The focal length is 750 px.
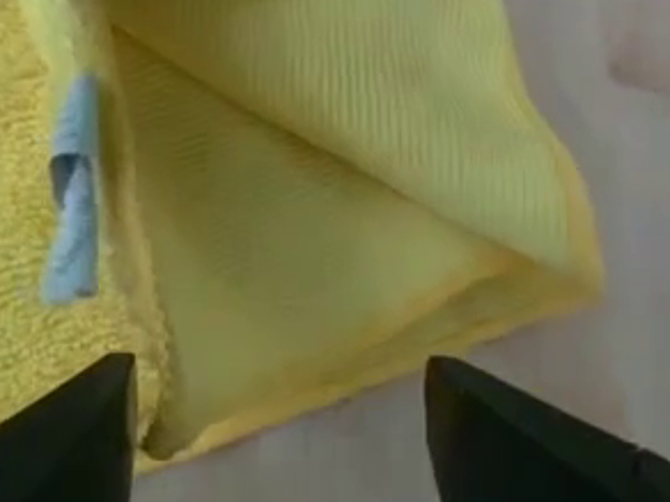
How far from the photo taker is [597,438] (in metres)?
0.082

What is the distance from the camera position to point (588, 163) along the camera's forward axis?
0.217 meters

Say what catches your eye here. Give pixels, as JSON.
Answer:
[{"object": "small blue tag", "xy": [69, 214]}]

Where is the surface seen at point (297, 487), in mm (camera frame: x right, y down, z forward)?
(-9, 52, 164)

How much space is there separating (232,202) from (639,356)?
0.116m

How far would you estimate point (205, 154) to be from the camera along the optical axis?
0.531ft

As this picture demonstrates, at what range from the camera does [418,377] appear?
18.2cm

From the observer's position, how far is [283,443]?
16.6cm

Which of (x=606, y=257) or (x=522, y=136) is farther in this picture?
(x=606, y=257)

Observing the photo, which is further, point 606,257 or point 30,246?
point 606,257

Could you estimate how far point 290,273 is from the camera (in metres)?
0.162

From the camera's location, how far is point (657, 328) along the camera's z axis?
211 mm

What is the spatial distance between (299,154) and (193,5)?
0.131ft

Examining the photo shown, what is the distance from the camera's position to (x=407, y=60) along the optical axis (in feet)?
0.561

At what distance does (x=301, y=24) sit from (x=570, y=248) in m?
0.076

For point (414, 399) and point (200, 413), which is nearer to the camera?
point (200, 413)

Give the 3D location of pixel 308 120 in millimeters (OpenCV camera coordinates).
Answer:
(-6, -28, 162)
